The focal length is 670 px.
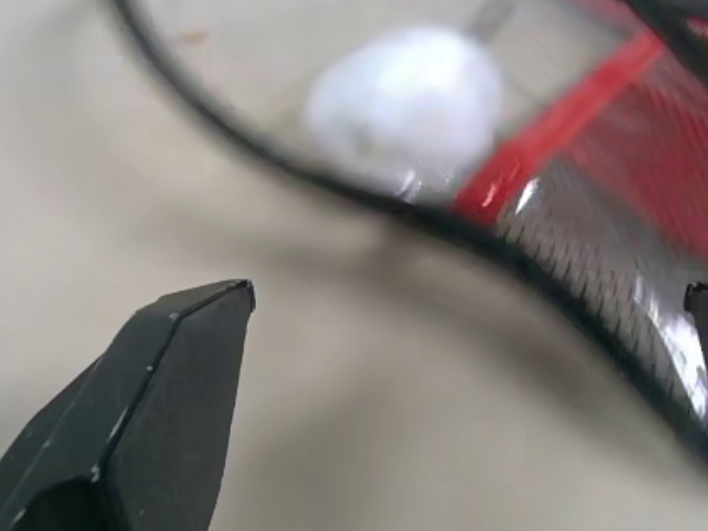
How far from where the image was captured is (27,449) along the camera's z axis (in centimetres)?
6.4

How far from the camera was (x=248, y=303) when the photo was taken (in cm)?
10.5

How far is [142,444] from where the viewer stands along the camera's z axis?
6.7 cm

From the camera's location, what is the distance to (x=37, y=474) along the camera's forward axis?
6.1 centimetres

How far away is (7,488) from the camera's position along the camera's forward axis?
6.1 cm

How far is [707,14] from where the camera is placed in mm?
233

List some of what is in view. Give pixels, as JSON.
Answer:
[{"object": "case", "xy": [587, 162]}]

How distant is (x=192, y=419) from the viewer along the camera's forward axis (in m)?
0.079
